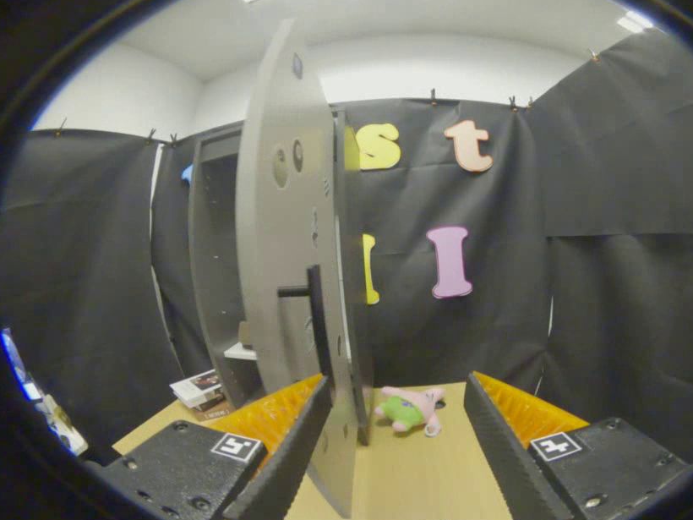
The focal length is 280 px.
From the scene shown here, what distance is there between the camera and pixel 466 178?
147.3cm

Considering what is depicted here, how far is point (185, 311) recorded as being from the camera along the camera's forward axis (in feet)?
4.403

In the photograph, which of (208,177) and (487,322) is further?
(487,322)

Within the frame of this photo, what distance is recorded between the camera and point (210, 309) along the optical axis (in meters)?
0.761

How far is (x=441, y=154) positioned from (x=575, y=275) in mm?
1120

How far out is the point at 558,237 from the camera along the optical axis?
1.237 meters

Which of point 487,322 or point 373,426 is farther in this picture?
point 487,322

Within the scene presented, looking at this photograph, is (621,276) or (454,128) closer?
(621,276)

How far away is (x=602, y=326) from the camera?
0.902m

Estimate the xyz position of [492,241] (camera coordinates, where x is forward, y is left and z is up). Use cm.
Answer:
(143.6, -83.1, 13.7)

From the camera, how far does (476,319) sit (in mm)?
1471

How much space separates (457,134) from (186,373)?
2.328m

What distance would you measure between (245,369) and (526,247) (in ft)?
5.214

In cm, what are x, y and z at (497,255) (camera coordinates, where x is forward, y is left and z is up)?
(142.5, -86.0, 4.0)

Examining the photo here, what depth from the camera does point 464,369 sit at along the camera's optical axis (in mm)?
1497

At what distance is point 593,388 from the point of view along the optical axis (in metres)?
0.869

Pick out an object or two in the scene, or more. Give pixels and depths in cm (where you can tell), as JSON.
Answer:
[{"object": "pale shelf", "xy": [240, 351], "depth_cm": 79.5}, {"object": "table", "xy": [410, 480]}, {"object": "square black-and-white marker tag", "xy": [236, 446], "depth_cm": 7.3}, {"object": "small plush toy", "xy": [408, 411]}]

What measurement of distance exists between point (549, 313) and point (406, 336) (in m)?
0.927
